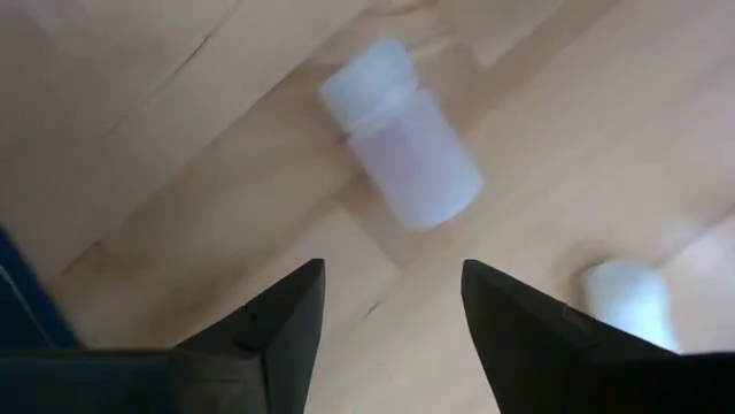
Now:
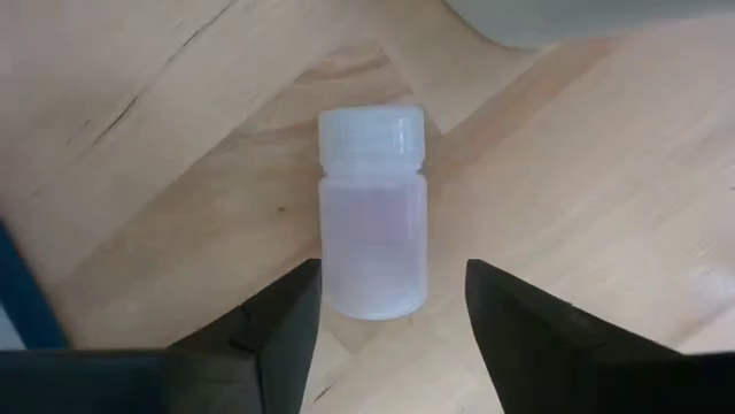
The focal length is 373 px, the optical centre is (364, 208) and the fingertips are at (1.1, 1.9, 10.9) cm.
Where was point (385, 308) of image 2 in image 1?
[441, 211]
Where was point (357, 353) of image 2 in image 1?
[407, 268]
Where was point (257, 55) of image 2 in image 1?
out of view
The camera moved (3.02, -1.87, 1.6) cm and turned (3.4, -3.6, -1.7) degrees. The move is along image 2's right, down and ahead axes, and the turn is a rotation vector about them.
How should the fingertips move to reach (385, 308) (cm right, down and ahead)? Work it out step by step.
Same point in image 1: (441, 211)
Lens distortion: small
Without the rotation = (441, 211) rotated by (-3.4, 3.6, 1.7) degrees = (466, 236)
Parallax in x = 466 − 385 = 81 px
Pixels from centre = 466 − 364 = 102 px
Depth = (focal length × move right − pixels from centre × move ahead) / parallax = (373 × 3.02 − 102 × 1.6) / 81 = (1126.46 − 163.2) / 81 = 963.26 / 81 = 11.9 cm
Right of the camera = (x − centre x) × depth / focal length = (385 − 364) × 11.9 / 373 = 0.7 cm
Down from the camera = (y − centre y) × depth / focal length = (308 − 208) × 11.9 / 373 = 3.2 cm
Offset = (right, down, depth) − fingertips = (0.7, 3.2, 11.9) − (1.1, 1.9, 10.9) = (-0.4, 1.3, 1.0) cm
Between the fingers? maybe
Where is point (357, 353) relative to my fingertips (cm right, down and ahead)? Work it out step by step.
Same point in image 1: (407, 268)
Lens distortion: small
Without the rotation = (407, 268) rotated by (-3.4, 3.6, 1.7) degrees = (429, 293)
Parallax in x = 429 − 357 = 72 px
Pixels from centre = 429 − 364 = 65 px
Depth = (focal length × move right − pixels from centre × move ahead) / parallax = (373 × 3.02 − 65 × 1.6) / 72 = (1126.46 − 104) / 72 = 1022.46 / 72 = 14.2 cm
Right of the camera = (x − centre x) × depth / focal length = (357 − 364) × 14.2 / 373 = -0.3 cm
Down from the camera = (y − centre y) × depth / focal length = (353 − 208) × 14.2 / 373 = 5.5 cm
Offset = (right, down, depth) − fingertips = (-0.3, 5.5, 14.2) − (1.1, 1.9, 10.9) = (-1.4, 3.6, 3.3) cm
Between the fingers? no
